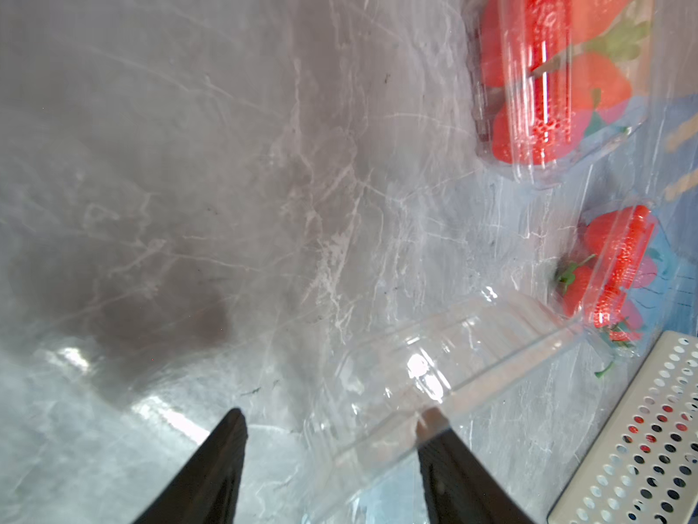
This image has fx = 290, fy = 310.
**Based on this photo, what's the distance between the surface at (554, 275) and the surface at (681, 20), in meters?**
0.243 m.

**Guess how far the surface at (399, 271) is from the lens. I need it in meters.**
0.153 m.

**What is the distance between the surface at (258, 484) and the surface at (162, 224), measured point to point, in meters?**
0.117 m.

